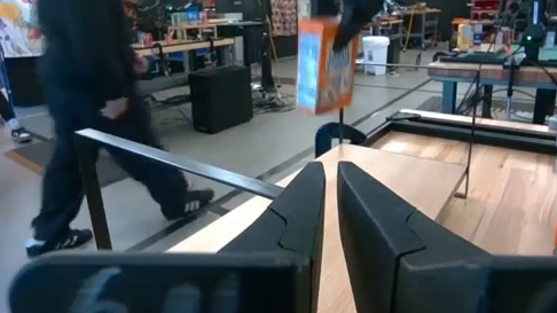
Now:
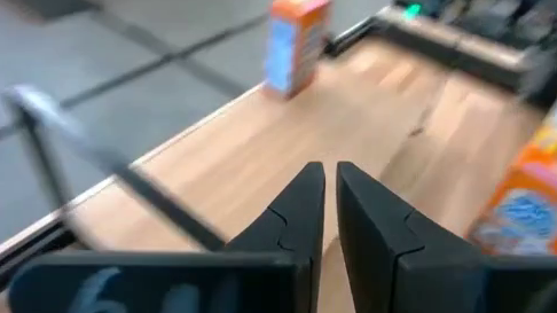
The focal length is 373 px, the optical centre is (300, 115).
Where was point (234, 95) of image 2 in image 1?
hidden
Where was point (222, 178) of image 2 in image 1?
hidden
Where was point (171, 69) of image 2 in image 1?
[207, 219]
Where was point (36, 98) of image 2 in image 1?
[99, 138]
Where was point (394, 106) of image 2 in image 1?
[431, 169]
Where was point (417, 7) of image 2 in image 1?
hidden
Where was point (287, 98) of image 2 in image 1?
hidden
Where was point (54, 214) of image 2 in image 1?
hidden
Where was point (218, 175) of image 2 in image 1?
hidden
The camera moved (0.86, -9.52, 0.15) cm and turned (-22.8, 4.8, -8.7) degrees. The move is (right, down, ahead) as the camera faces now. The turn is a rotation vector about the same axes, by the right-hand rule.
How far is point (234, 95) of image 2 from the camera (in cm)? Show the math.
Match in image 1: hidden, so can't triangulate
Depth ≈ 201.0 cm
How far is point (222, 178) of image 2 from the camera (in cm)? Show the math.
Match in image 1: hidden, so can't triangulate
Depth ≈ 37.2 cm
